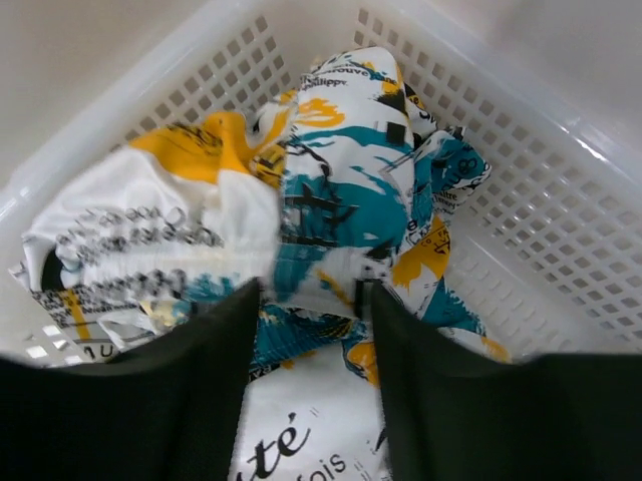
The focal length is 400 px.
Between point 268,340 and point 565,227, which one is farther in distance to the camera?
point 565,227

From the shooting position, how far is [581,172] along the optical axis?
18.1cm

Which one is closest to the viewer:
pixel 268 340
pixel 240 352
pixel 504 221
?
pixel 240 352

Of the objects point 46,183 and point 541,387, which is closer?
point 541,387

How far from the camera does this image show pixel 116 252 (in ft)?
0.572

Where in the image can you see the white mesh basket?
[522, 180]

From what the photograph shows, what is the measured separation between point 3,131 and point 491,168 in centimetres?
24.8

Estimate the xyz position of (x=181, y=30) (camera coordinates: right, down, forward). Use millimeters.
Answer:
(-74, -104, 195)

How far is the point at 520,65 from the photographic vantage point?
0.586 feet

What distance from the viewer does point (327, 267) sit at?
0.466 ft

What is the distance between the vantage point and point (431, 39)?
0.630ft

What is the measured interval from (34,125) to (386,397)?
0.680 feet

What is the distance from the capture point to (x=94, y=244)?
0.592 ft

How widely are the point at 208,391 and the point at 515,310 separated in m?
0.226

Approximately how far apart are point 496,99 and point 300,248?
4.88 inches

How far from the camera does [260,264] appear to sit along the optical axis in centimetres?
15.2

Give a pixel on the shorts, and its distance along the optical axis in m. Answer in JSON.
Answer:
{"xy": [341, 191], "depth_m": 0.143}

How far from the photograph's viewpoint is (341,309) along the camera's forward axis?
0.469 ft

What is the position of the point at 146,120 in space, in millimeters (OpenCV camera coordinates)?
(-96, -61, 205)
